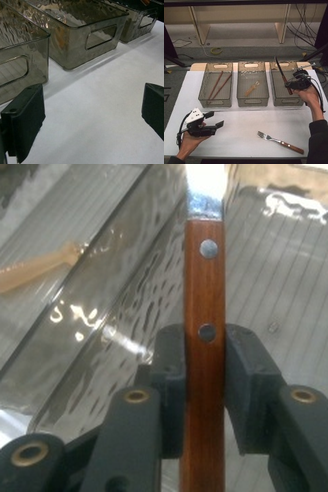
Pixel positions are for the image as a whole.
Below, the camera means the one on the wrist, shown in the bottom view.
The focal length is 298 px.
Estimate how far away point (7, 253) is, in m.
0.276
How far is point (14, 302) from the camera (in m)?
0.252
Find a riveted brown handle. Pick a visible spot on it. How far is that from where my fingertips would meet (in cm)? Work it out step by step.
Where the fingertips would meet: at (200, 345), depth ≈ 11.2 cm
Riveted brown handle: at (204, 362), depth ≈ 8.5 cm
Forward = object depth - fingertip depth = 8.5 - 11.2 = -2.7 cm
Right of the fingertips ≈ -0.1 cm
Down from the fingertips ≈ 0.3 cm
Distance = sqrt(forward^2 + right^2 + down^2) = sqrt((-2.7)^2 + (-0.1)^2 + 0.3^2) = 2.7 cm
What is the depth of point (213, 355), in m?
0.085
